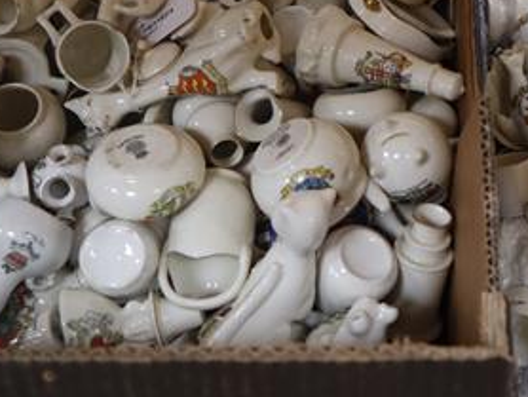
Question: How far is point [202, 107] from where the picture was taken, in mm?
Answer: 839 millimeters.

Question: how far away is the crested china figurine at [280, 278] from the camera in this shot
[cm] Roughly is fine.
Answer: 77 centimeters.

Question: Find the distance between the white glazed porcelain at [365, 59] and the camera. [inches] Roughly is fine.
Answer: 33 inches.

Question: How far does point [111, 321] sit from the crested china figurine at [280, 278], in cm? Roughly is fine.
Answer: 10 centimeters.

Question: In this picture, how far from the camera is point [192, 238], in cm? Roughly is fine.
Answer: 79 centimeters.

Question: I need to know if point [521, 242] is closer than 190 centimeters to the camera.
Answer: Yes.

